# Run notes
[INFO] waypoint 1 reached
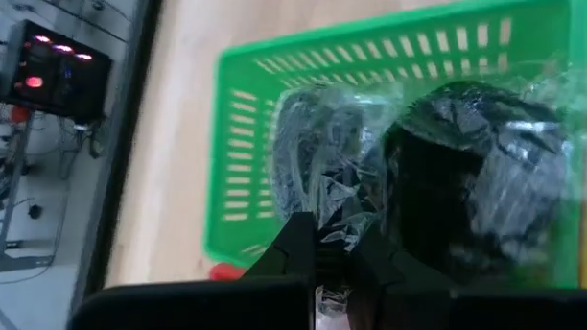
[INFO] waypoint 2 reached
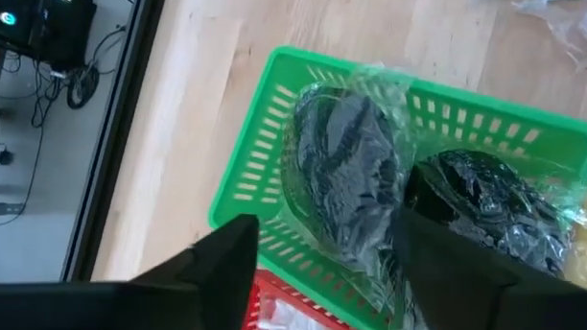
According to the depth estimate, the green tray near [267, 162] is 19.9 cm from the camera.
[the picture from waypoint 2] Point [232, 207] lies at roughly 18.7 cm from the camera.
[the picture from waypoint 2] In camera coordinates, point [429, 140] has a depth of 16.4 cm.
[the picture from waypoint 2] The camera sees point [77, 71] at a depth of 204.3 cm.
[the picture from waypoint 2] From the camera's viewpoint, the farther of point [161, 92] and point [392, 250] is point [161, 92].
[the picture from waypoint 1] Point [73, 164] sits 216.0 cm from the camera.
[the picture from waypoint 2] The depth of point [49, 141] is 206.5 cm.
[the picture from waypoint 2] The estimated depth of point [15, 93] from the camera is 234.4 cm.
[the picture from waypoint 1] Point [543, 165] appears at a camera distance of 9.1 cm.
